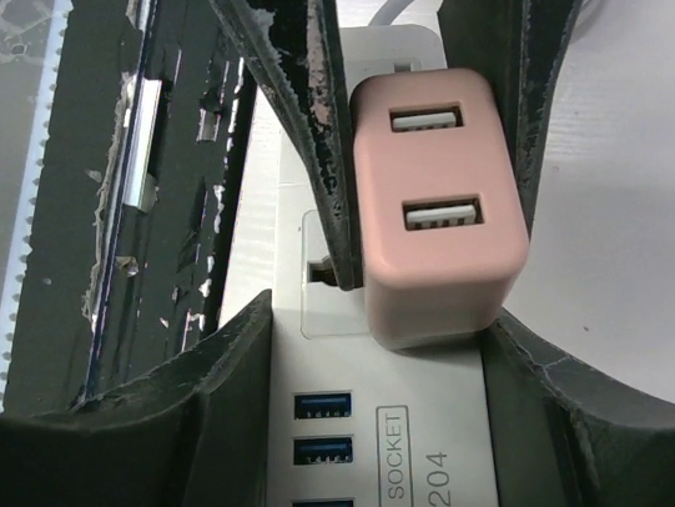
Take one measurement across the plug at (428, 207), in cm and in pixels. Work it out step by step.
Real span: about 2.5 cm
Edge pixels: (361, 213), (519, 201)
Apparent span = sqrt((519 - 361)^2 + (213 - 201)^2) = 158 px
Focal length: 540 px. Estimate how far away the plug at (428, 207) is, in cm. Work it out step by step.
Distance = focal length * real span / apparent span = 540 * 2.5 / 158 = 8.5 cm
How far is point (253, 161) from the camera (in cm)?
27.5
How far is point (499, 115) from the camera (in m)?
0.094
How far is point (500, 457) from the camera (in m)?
0.112
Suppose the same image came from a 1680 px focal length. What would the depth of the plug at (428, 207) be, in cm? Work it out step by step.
Distance = focal length * real span / apparent span = 1680 * 2.5 / 158 = 26.6 cm
